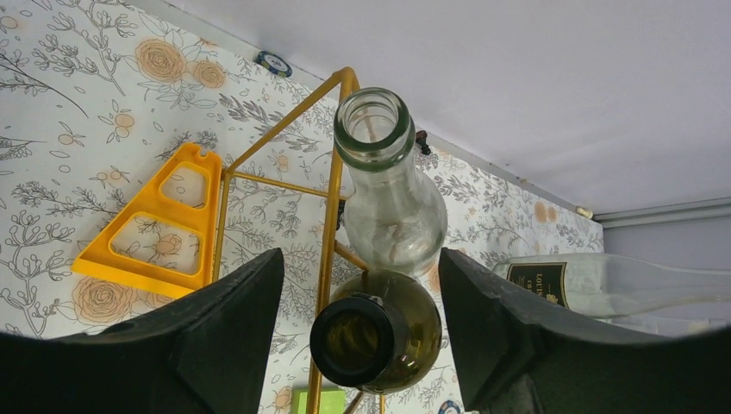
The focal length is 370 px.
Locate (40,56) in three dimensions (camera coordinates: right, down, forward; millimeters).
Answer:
(-245, -116, 276)

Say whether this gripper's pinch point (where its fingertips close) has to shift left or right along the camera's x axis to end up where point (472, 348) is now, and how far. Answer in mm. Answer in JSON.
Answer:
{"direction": "right", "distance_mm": 32}

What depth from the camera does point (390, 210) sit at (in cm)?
19.6

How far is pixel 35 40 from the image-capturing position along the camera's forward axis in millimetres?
275

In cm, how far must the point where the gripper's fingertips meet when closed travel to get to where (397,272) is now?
8.7

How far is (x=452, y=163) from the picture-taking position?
53.9 centimetres

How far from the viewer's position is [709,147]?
1.623 ft

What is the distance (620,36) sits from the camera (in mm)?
327

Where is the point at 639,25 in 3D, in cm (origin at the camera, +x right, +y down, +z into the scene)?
(23.3, -15.9, 31.4)

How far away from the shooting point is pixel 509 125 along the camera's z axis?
500mm

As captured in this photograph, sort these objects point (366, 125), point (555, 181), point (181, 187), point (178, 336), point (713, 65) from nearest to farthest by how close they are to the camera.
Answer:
1. point (178, 336)
2. point (366, 125)
3. point (181, 187)
4. point (713, 65)
5. point (555, 181)

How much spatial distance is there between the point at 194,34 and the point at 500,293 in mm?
373

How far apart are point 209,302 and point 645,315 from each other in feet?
1.789

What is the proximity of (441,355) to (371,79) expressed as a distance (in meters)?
0.349

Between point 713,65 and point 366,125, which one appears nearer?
point 366,125

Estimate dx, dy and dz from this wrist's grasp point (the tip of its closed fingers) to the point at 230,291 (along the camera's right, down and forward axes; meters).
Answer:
(-0.033, 0.002, -0.054)

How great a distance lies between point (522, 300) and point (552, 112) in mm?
440

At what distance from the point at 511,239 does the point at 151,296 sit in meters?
0.507

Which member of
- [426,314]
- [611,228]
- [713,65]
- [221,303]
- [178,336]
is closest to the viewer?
[178,336]

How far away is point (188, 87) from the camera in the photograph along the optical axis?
13.19 inches

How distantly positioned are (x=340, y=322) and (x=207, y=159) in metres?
0.252

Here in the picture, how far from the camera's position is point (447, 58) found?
38.3 cm

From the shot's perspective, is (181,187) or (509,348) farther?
(181,187)

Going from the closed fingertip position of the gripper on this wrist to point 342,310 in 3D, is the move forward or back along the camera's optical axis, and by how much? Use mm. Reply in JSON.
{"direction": "back", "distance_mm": 21}

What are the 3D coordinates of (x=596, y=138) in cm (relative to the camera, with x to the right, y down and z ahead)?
(31.5, -9.9, 50.4)

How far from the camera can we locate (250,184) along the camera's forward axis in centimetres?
35.5

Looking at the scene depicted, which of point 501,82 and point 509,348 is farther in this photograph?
point 501,82
